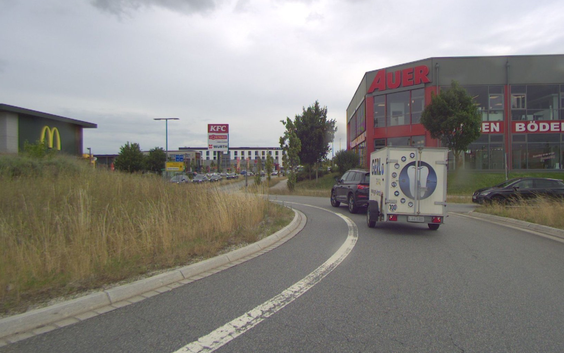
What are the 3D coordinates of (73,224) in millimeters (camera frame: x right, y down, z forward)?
(-3890, 859, 6647)

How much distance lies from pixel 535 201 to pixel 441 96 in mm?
15916

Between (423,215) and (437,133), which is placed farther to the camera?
(437,133)

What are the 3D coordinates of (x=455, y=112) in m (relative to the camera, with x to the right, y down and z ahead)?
(13.10, -4.60, 24.88)

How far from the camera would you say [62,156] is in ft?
41.0

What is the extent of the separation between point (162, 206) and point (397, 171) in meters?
5.87

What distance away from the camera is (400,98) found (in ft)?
132

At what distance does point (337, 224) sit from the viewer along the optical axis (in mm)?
8944

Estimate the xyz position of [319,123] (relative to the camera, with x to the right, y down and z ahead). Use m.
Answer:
(3.85, -5.16, 34.31)

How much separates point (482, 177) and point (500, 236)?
2201 cm

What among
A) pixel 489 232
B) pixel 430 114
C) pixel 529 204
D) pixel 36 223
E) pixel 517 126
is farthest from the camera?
pixel 517 126

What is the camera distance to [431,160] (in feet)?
25.3

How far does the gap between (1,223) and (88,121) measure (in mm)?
54903

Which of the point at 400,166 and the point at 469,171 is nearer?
the point at 400,166

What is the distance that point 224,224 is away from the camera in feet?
25.1

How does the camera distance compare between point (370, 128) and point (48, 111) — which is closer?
point (370, 128)

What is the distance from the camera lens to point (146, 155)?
67104mm

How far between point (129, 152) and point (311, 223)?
55.4 metres

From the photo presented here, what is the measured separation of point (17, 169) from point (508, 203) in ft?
53.4

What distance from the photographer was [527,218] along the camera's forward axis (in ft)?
34.1

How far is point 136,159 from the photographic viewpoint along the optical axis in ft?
189

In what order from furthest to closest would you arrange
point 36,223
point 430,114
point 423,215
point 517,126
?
point 517,126, point 430,114, point 423,215, point 36,223

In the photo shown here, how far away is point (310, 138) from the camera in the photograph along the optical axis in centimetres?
3331
